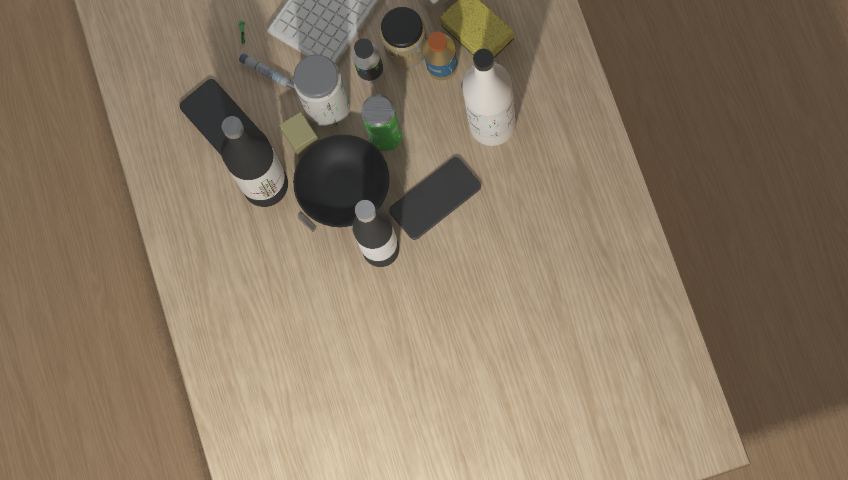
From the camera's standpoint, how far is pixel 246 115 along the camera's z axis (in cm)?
301.3

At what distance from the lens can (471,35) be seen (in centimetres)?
298.9

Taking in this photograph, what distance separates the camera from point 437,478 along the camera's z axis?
111.79 inches

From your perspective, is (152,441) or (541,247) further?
(152,441)

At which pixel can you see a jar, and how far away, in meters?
(403,37), 2.926 meters

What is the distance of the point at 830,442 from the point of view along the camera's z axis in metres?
3.40

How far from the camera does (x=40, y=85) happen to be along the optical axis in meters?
3.71

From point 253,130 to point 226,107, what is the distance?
0.797 ft

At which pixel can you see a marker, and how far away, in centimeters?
(266, 71), 302.2 centimeters

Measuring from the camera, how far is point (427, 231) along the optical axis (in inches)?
115.84

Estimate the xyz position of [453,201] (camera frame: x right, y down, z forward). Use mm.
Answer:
(47, -62, 2945)

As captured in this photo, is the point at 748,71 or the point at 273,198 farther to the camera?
the point at 748,71

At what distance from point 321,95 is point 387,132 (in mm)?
122

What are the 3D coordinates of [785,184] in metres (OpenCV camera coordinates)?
(0.699, -0.107, 3.536)

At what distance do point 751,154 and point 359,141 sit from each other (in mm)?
955

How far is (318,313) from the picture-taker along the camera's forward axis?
115.09 inches

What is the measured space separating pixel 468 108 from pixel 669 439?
23.59 inches

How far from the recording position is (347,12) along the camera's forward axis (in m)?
3.04
